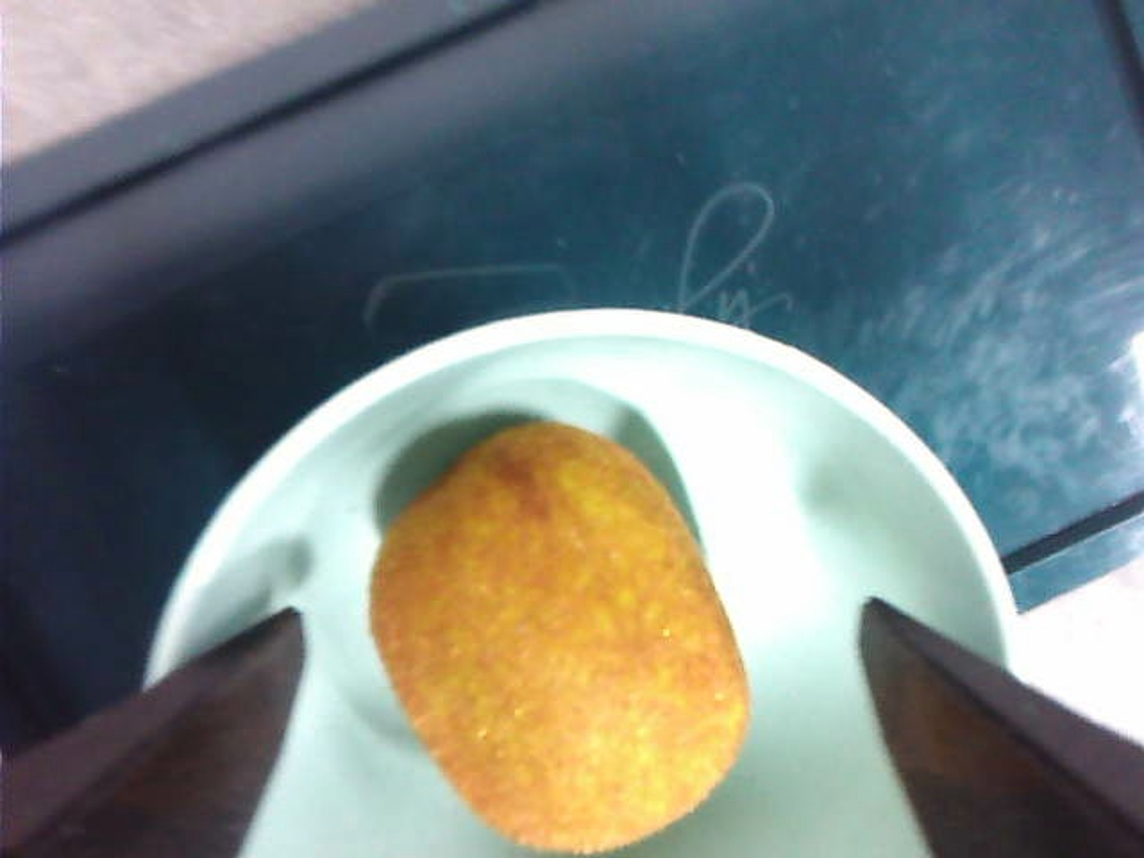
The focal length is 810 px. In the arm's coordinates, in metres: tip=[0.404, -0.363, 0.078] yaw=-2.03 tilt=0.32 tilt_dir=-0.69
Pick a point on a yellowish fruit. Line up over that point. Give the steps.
Yellowish fruit: pixel (556, 633)
Spot straight below the gripper: (592, 625)
Error right in the image ≈ -0.006 m
Error up in the image ≈ -0.002 m
Image right, in the arm's axes = (cos(yaw), sin(yaw)) = (cos(-2.03), sin(-2.03)) = (-0.443, -0.896)
Image up, in the arm's axes = (-sin(yaw), cos(yaw)) = (0.896, -0.443)
Move = error right × image right + error up × image up = -0.006 × (-0.443, -0.896) + (-0.002) × (0.896, -0.443) = (0.001, 0.006) m
New position = tip + move = (0.404, -0.363) + (0.001, 0.006) = (0.405, -0.357) m
Length of the move = √(0.001² + 0.006²) = 0.006 m
Lined up before the move (within 0.02 m)? 0.006 < 0.02, so yes
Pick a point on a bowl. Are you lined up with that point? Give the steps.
Bowl: pixel (841, 519)
Spot straight below the gripper: (592, 625)
Error right in the image ≈ 0.048 m
Error up in the image ≈ 0.011 m
Image right, in the arm's axes = (cos(yaw), sin(yaw)) = (cos(-2.03), sin(-2.03)) = (-0.443, -0.896)
Image up, in the arm's axes = (-sin(yaw), cos(yaw)) = (0.896, -0.443)
Move = error right × image right + error up × image up = 0.048 × (-0.443, -0.896) + 0.011 × (0.896, -0.443) = (-0.011, -0.048) m
New position = tip + move = (0.404, -0.363) + (-0.011, -0.048) = (0.393, -0.411) m
Length of the move = √((-0.011)² + (-0.048)²) = 0.049 m
Lined up (within 0.02 m)? 0.049 ≥ 0.02, so no
